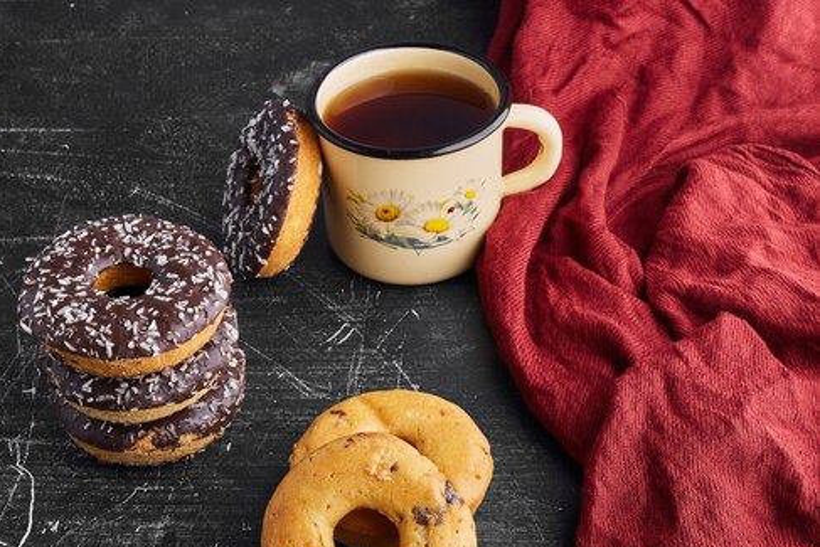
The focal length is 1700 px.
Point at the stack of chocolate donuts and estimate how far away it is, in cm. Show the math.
Pixel: (135, 339)
Edges: (95, 221), (179, 458)
Size in pixels = sqrt((179 - 95)^2 + (458 - 221)^2) = 251 px
Real size ≈ 9.4 cm
Depth = focal length * real size / size in pixels = 1700 * 9.4 / 251 = 63.7 cm
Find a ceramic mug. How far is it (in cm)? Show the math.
Pixel: (423, 175)
Edges: (349, 266), (500, 74)
Size in pixels = sqrt((500 - 349)^2 + (266 - 74)^2) = 244 px
Real size ≈ 10.1 cm
Depth = focal length * real size / size in pixels = 1700 * 10.1 / 244 = 70.4 cm
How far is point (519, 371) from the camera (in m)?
0.673
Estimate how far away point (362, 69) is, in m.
0.716
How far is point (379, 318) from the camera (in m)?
0.712
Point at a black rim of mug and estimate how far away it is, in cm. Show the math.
Pixel: (423, 150)
Edges: (308, 118), (507, 100)
Size in pixels = sqrt((507 - 308)^2 + (118 - 100)^2) = 200 px
Real size ≈ 8.0 cm
Depth = focal length * real size / size in pixels = 1700 * 8.0 / 200 = 68.0 cm
